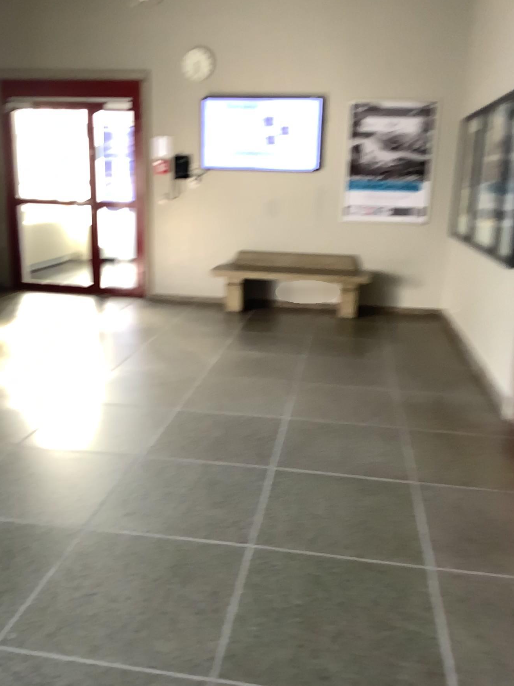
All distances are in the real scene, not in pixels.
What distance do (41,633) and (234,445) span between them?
4.97 ft

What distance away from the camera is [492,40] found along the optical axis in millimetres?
4862

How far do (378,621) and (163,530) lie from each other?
0.92m

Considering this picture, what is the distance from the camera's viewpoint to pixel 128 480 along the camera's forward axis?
2.92 m

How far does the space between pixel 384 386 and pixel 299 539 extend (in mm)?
2011

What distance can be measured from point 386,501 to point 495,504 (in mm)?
482

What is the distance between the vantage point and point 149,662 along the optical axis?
1.85 m

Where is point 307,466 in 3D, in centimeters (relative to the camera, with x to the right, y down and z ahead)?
(25, 61, 311)

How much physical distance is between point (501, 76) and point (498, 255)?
53.6 inches

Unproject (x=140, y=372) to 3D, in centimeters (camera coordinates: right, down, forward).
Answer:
(-83, 21, 444)

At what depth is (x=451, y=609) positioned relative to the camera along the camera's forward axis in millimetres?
2124

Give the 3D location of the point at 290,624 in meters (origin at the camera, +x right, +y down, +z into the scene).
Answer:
(0.11, 0.91, 2.03)

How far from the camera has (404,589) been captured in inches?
87.3

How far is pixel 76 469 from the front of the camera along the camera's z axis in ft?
9.92

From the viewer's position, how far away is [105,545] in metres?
2.41

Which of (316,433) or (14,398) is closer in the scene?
(316,433)

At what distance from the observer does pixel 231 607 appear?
2097 millimetres

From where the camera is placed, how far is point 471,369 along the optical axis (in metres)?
4.75

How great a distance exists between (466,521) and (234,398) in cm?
172
